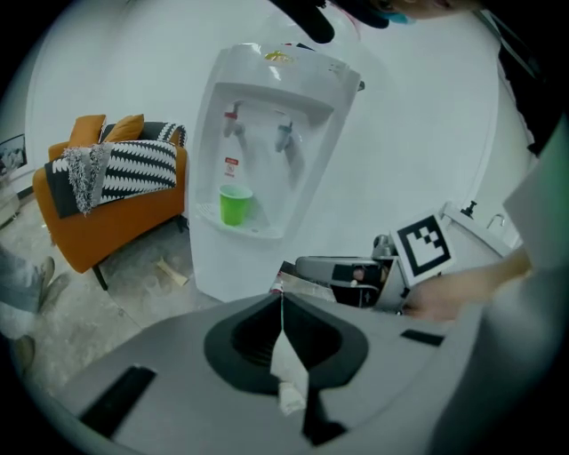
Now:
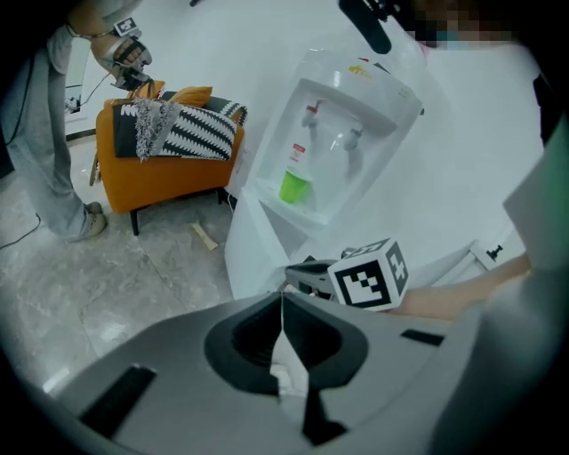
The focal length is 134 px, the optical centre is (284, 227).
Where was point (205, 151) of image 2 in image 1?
[147, 185]
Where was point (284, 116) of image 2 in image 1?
[207, 131]
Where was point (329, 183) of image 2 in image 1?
[273, 192]
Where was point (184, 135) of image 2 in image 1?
[120, 175]
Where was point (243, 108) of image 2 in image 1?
[180, 128]
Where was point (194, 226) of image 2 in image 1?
[159, 264]
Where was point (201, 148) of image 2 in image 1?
[142, 183]
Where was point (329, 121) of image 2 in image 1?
[256, 122]
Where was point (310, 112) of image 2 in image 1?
[229, 119]
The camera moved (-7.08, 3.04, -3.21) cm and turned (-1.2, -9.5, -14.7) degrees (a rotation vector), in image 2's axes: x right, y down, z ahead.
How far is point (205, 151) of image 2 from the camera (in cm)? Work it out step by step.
Match in image 1: (147, 185)
Lens distortion: too large to triangulate
Depth by eye ≈ 48.8 cm
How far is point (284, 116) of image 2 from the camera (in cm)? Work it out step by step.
Match in image 1: (207, 131)
Lens distortion: too large to triangulate
Depth by eye ≈ 28.2 cm
